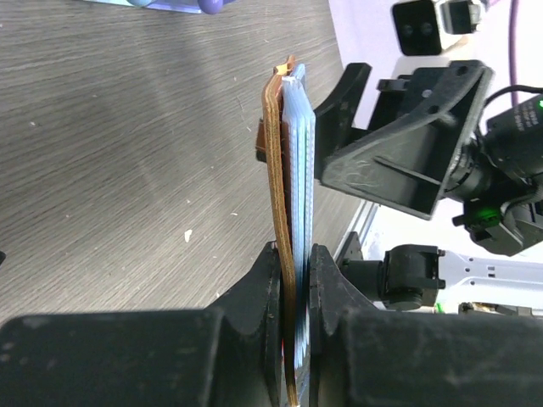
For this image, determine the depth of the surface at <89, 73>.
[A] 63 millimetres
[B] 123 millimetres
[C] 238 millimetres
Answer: C
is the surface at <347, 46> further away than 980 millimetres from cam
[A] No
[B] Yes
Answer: A
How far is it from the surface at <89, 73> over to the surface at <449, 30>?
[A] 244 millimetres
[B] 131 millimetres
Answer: A
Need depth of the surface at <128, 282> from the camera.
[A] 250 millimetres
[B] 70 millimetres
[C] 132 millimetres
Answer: A
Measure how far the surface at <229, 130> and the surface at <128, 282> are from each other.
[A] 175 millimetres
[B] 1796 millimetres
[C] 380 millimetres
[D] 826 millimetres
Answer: A
